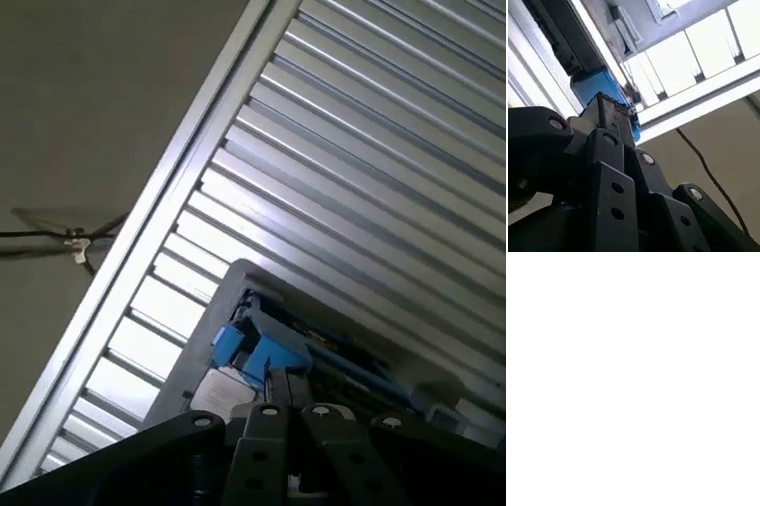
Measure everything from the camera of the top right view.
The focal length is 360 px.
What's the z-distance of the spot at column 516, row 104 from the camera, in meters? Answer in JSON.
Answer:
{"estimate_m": 0.360}
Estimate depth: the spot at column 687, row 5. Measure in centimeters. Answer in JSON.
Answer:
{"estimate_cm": 31.0}
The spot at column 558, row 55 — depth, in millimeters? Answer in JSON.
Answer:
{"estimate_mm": 170}
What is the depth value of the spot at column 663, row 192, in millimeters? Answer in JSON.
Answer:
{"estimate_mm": 113}
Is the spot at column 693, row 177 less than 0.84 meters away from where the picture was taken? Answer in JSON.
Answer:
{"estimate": false}
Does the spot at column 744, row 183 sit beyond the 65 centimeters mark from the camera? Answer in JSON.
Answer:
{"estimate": true}
